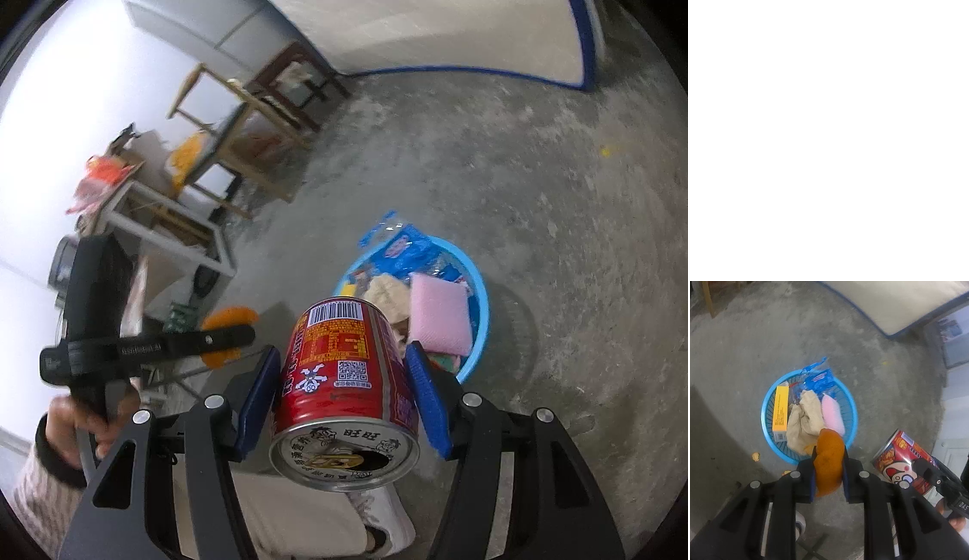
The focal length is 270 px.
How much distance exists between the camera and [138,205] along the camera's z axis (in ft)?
4.599

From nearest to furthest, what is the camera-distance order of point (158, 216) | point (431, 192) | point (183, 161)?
point (431, 192)
point (158, 216)
point (183, 161)

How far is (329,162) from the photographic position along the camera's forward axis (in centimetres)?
100.4

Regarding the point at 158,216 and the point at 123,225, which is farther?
the point at 158,216

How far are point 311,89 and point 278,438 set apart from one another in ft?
5.427

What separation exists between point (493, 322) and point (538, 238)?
20.2cm

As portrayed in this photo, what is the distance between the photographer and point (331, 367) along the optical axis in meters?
0.094

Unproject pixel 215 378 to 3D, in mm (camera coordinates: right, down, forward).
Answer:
(-558, 418, 1031)

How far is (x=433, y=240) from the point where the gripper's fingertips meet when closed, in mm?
267

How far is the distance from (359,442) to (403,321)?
0.266 metres

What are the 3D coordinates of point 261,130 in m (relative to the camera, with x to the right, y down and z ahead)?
(-0.432, -0.826, 1.208)

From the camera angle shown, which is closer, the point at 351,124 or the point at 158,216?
the point at 351,124

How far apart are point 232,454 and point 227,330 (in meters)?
0.137

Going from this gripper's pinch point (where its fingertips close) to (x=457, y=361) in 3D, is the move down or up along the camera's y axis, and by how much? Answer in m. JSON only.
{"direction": "down", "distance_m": 0.055}

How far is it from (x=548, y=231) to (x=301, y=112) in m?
1.169

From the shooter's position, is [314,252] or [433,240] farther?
[314,252]

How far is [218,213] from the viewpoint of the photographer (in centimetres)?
165.9

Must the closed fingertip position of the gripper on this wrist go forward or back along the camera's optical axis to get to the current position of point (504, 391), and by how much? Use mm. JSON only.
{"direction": "forward", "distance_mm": 254}

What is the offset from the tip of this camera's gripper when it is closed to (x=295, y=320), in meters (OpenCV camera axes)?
(-0.144, 0.075, 0.681)

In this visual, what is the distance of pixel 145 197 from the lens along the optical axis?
1349mm

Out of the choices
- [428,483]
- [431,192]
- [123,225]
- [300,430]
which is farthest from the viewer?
[123,225]

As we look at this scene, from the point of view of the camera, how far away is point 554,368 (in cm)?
33.5

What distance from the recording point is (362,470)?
0.087m

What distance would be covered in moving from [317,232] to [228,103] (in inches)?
67.74

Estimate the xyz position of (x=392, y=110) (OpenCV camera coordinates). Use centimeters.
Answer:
(20.8, -69.5, 87.6)

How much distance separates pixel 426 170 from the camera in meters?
0.672

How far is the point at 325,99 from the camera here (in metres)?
1.316
